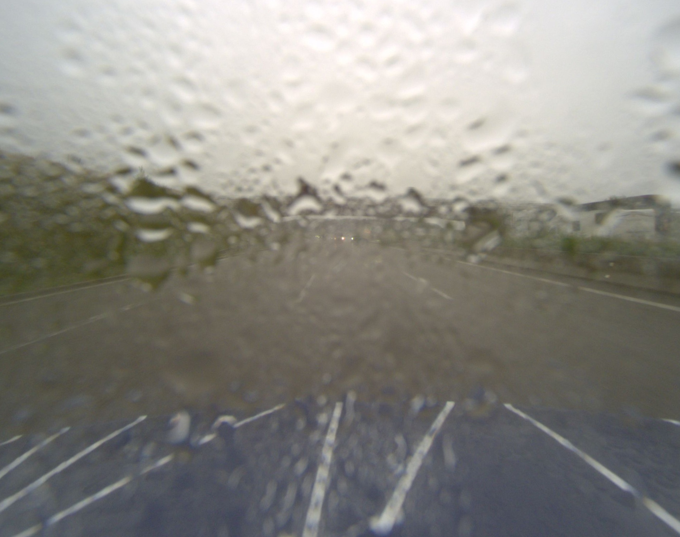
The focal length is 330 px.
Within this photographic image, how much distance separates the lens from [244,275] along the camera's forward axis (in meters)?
14.5

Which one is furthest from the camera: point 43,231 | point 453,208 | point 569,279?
point 453,208

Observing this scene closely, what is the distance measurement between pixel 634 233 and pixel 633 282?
37.7ft

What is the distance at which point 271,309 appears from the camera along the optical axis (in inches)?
302

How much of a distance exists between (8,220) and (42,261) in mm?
3191

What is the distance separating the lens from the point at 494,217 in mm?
66200

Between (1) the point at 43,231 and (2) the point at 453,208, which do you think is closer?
(1) the point at 43,231

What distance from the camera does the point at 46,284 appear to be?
42.4 ft

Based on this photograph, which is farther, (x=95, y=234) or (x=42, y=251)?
(x=95, y=234)

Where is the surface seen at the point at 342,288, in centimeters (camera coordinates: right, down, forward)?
(7, 58, 1033)

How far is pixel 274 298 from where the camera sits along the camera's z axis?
9.04 meters

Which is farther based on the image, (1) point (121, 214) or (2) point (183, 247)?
(2) point (183, 247)

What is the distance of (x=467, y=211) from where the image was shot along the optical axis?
218ft

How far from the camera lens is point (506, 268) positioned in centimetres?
1450

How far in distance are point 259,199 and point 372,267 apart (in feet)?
185

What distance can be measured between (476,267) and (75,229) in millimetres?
22965

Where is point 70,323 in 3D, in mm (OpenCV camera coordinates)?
(-5599, 1122, 6957)

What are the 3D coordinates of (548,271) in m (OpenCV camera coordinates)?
(7.48, 0.07, 11.84)

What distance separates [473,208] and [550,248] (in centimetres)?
5769

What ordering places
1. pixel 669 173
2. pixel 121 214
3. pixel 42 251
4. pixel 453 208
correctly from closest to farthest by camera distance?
pixel 42 251
pixel 669 173
pixel 121 214
pixel 453 208

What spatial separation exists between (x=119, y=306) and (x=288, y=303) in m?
4.37

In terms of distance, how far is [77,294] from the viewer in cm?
1042

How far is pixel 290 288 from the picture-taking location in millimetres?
10647
